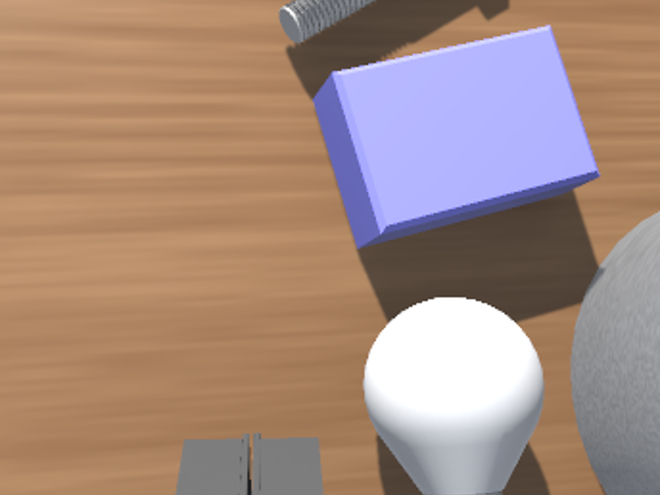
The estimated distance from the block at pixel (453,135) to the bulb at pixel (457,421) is 0.053 meters.
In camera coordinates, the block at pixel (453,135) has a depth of 0.174 meters.
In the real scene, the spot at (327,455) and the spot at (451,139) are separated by 0.063 meters, point to point.
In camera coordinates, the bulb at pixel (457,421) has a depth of 0.152 meters.
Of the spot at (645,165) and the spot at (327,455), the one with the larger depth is the spot at (645,165).
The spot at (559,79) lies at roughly 0.182 meters from the camera.
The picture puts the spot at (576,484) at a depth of 0.187 meters.
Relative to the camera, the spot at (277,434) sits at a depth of 0.174 meters.
